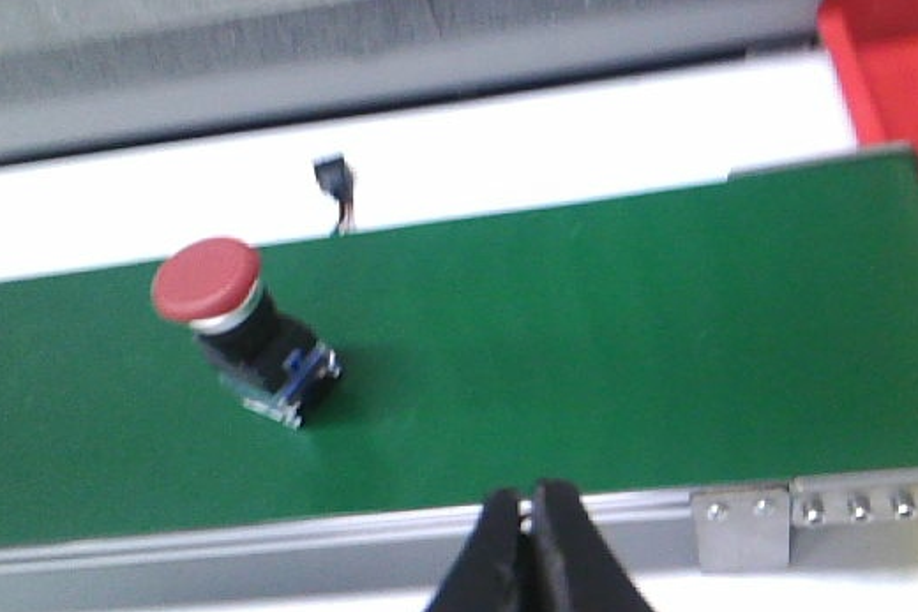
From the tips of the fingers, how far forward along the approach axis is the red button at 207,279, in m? 0.181 meters
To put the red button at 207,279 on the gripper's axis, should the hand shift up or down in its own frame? down
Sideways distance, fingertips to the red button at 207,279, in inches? left by 4.4 inches
